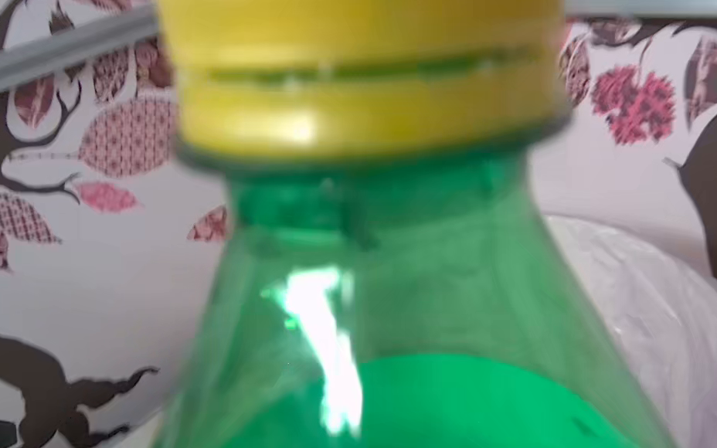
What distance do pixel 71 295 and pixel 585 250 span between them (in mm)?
641

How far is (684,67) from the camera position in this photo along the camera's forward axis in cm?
42.2

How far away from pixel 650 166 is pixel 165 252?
24.93 inches

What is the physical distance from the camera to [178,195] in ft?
2.495

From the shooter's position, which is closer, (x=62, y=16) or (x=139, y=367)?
(x=62, y=16)

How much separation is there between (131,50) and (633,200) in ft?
2.009

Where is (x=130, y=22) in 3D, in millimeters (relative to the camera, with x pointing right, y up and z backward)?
(-258, 219, -646)

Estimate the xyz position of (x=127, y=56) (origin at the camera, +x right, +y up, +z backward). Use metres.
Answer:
(-0.276, 0.191, -0.679)

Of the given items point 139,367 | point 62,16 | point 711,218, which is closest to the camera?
point 711,218

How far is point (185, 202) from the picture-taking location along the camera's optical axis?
0.770 metres

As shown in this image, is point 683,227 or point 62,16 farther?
point 62,16

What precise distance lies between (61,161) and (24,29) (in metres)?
0.139

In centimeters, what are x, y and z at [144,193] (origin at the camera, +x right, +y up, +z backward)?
(-27.9, 3.7, -73.4)

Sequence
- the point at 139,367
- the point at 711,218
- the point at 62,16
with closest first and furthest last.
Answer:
the point at 711,218, the point at 62,16, the point at 139,367

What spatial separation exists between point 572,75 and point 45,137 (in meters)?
0.595

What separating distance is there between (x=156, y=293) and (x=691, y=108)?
70.3 centimetres

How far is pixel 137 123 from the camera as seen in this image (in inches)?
27.80

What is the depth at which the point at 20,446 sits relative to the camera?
0.729 meters

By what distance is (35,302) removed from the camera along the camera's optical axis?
2.282 feet

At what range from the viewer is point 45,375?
0.726m

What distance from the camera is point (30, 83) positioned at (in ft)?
2.071

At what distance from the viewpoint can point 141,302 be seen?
77.1cm
